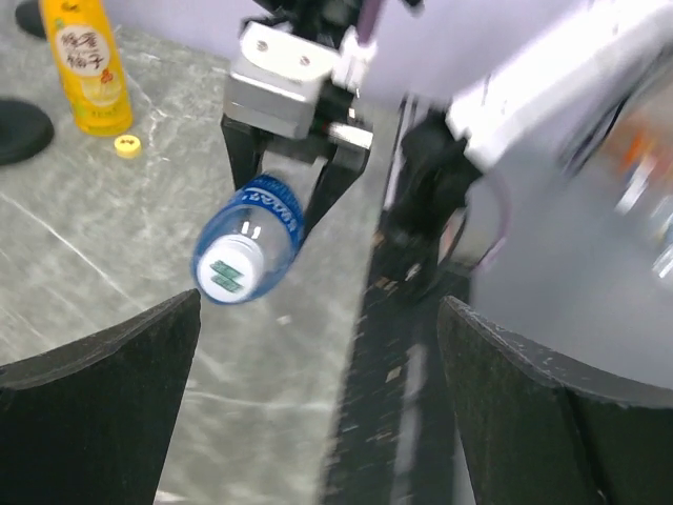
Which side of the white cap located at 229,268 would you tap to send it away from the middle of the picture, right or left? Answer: right
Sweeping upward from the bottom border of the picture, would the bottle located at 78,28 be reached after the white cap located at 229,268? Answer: yes
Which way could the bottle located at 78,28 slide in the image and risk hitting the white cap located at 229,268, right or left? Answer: right
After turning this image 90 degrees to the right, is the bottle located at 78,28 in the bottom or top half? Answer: top
